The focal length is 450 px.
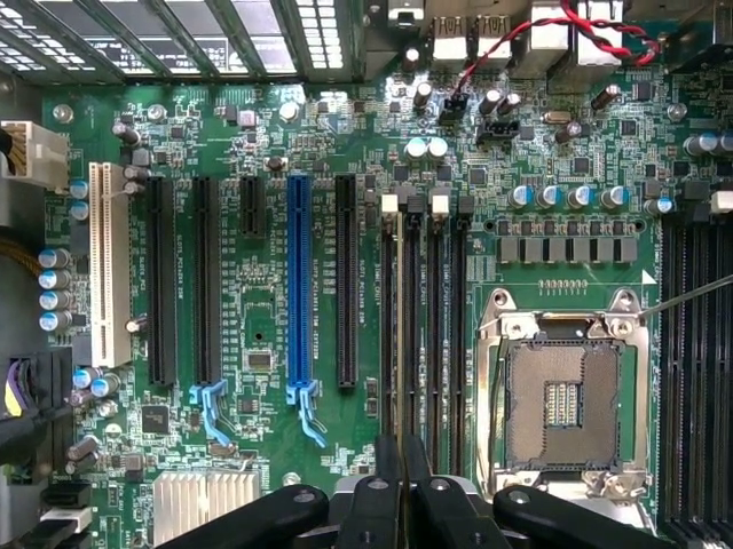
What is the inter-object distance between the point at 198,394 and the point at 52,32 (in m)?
0.15

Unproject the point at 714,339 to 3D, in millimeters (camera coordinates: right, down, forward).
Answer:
(156, 27, 199)

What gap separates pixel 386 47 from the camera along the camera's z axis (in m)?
0.20

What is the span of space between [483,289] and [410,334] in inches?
1.51

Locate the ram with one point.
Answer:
[399, 342]

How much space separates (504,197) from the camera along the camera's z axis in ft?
0.66

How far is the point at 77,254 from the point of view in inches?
7.80

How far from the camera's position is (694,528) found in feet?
0.64

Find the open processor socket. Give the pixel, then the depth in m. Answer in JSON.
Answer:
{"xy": [560, 399], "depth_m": 0.201}

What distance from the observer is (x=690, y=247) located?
197 mm

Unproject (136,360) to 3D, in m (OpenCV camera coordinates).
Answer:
(-0.104, 0.037, 0.203)

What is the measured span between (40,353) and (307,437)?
0.385ft

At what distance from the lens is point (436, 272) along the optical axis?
200 millimetres

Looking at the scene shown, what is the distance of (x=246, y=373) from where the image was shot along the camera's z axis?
203 mm

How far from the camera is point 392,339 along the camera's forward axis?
0.20 meters

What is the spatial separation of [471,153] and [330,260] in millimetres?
79
